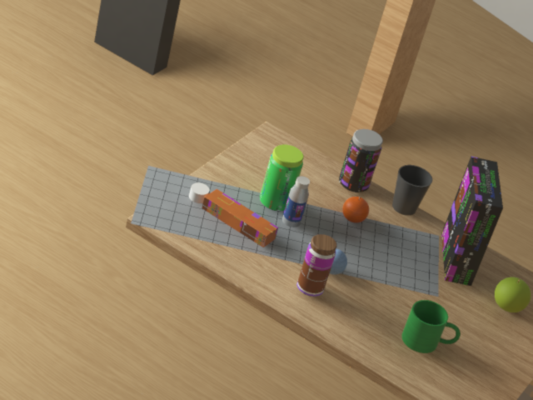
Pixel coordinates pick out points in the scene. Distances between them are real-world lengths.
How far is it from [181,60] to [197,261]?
189.4 centimetres

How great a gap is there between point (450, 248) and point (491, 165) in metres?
0.208

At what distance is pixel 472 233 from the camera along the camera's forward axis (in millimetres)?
3030

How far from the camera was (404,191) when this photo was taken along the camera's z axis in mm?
3230

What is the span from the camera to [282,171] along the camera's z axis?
3.106 meters

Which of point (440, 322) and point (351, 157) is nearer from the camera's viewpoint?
point (440, 322)

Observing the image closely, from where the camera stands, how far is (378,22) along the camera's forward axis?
527.6cm

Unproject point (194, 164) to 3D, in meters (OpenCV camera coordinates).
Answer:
(-0.224, -0.110, 4.322)

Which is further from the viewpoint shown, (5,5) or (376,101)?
(5,5)

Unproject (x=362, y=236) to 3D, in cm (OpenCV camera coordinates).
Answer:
(22.0, 8.3, 317.8)

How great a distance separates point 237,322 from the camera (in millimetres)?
3800

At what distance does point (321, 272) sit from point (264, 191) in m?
0.318

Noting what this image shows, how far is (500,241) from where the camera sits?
4354 millimetres

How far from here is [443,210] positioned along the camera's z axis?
14.491 ft

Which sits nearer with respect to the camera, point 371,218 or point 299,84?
point 371,218

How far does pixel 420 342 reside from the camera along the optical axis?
9.487 feet

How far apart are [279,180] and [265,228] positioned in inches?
4.96

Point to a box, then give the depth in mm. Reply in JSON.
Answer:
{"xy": [471, 221], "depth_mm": 3009}
